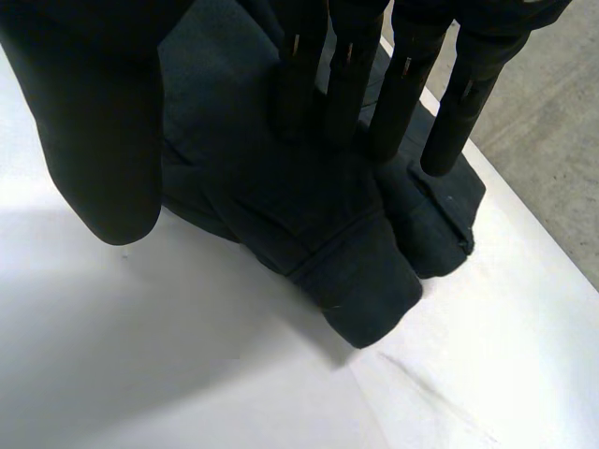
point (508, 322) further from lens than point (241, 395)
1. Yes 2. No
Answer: 1. Yes
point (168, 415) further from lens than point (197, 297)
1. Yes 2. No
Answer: 2. No
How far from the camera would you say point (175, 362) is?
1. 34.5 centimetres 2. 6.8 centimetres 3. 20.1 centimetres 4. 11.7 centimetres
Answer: 4. 11.7 centimetres
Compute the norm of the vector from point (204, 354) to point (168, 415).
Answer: 2.1 centimetres
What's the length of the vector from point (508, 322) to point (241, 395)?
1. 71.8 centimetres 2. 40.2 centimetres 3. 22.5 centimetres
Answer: 3. 22.5 centimetres
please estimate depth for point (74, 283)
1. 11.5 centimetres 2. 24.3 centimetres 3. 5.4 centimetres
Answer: 1. 11.5 centimetres
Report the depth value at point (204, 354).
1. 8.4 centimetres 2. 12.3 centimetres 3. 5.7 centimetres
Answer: 2. 12.3 centimetres
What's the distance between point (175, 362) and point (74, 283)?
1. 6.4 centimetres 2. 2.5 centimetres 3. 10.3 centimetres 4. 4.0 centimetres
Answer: 4. 4.0 centimetres
